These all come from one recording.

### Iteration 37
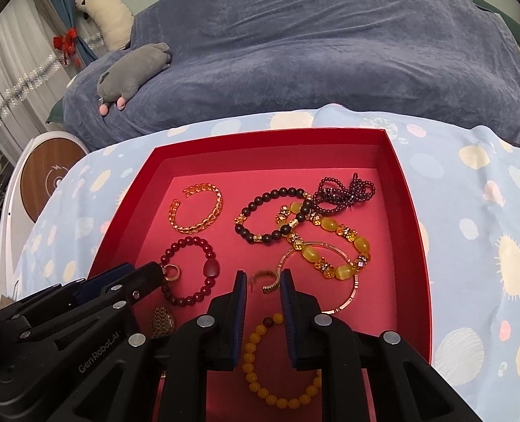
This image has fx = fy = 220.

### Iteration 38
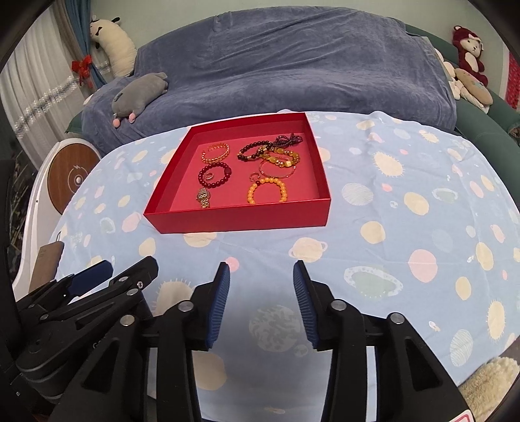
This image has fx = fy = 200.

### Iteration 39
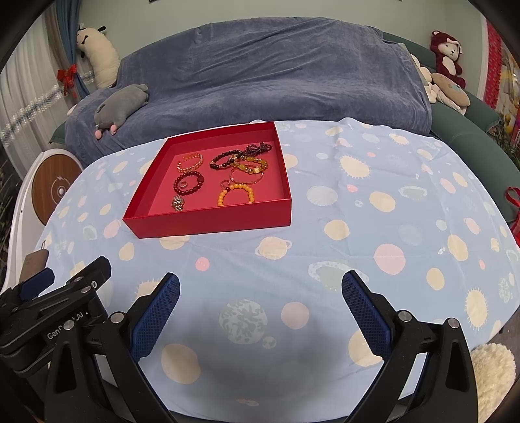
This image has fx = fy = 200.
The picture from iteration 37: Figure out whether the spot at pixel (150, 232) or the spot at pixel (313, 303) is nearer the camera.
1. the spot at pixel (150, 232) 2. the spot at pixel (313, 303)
2. the spot at pixel (313, 303)

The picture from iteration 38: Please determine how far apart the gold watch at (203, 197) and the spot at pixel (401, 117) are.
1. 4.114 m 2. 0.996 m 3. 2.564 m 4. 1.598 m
2. 0.996 m

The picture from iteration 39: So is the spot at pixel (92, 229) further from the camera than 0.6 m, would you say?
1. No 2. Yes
1. No

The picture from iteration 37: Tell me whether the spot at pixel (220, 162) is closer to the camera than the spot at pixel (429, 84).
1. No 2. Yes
2. Yes

